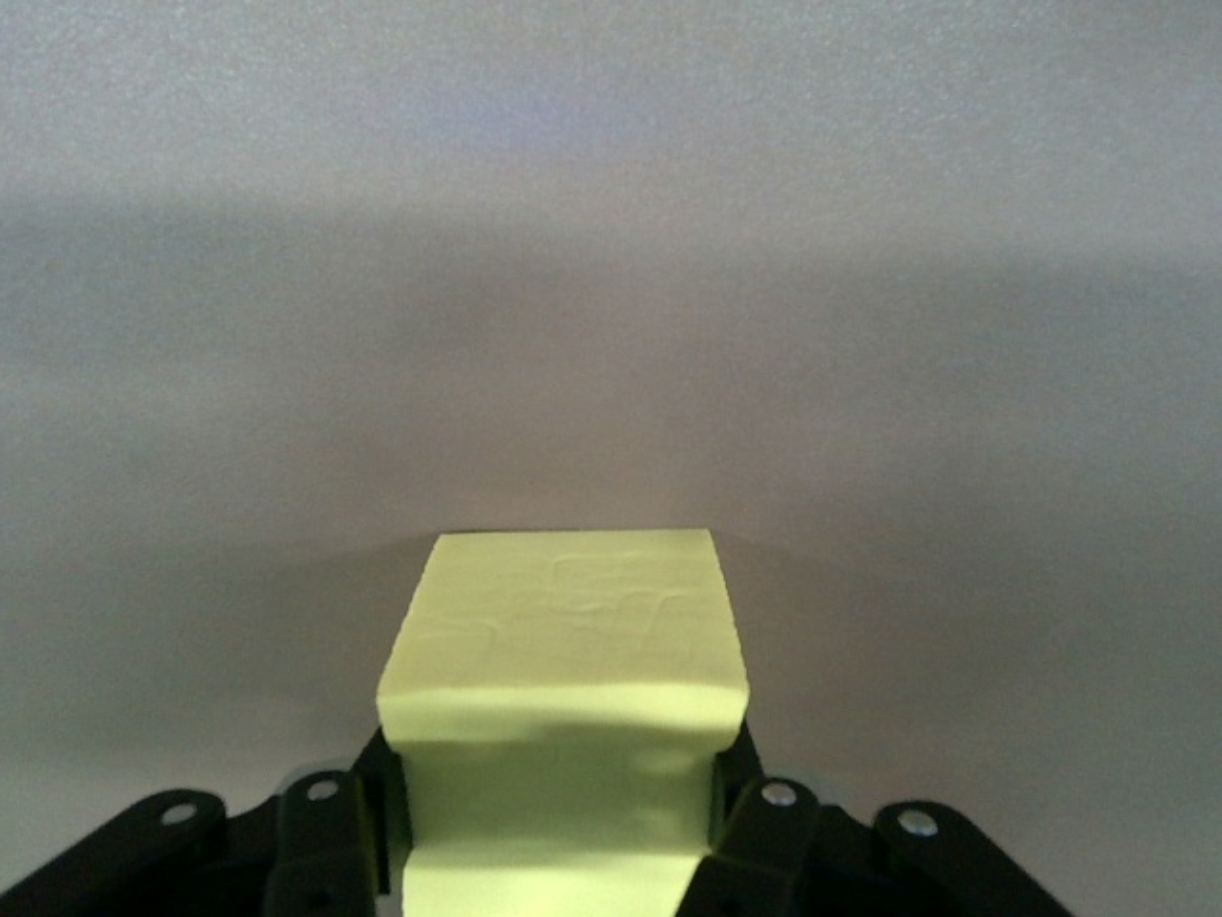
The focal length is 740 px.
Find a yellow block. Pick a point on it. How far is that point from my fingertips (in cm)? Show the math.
Where the fingertips would meet: at (570, 746), depth ≈ 16.4 cm
Yellow block: at (562, 692), depth ≈ 12.2 cm
Forward = object depth - fingertip depth = 12.2 - 16.4 = -4.2 cm
Right of the fingertips ≈ 0.1 cm
Down from the fingertips ≈ -2.5 cm
Total distance = sqrt(forward^2 + right^2 + down^2) = sqrt((-4.2)^2 + 0.1^2 + (-2.5)^2) = 4.9 cm
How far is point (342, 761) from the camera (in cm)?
19.2
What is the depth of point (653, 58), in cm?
13.5
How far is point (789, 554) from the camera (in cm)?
17.5
